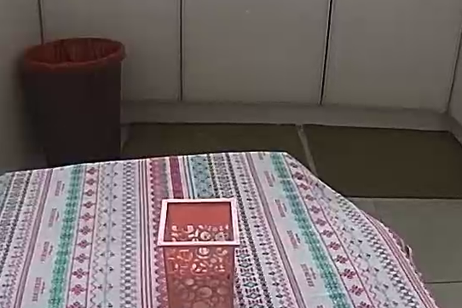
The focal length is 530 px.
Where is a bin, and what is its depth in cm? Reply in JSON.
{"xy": [69, 77], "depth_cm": 112.8}
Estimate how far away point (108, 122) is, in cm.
125.7
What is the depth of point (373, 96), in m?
1.489
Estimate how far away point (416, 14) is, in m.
1.346
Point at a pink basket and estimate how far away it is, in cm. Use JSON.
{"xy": [206, 277], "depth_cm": 50.7}
